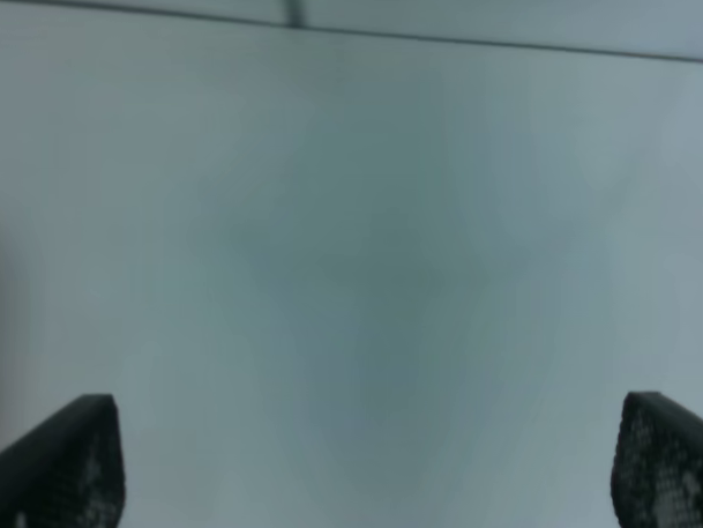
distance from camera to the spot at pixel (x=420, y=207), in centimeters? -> Approx. 29.5cm
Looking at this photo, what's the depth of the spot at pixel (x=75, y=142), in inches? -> Approx. 11.6in
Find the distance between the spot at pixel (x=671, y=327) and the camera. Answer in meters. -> Approx. 0.292m
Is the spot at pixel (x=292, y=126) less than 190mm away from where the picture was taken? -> No
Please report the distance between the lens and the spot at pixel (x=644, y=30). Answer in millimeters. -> Approx. 287mm
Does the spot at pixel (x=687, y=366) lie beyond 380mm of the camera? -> No
